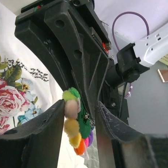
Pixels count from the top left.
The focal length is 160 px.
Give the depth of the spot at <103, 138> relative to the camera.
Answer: 8 centimetres.
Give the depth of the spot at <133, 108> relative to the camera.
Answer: 55 centimetres.
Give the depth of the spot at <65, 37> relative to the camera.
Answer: 14 centimetres.
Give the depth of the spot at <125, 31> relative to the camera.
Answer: 72 centimetres.
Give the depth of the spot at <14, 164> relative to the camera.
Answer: 5 centimetres.
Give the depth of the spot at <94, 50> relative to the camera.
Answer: 18 centimetres.
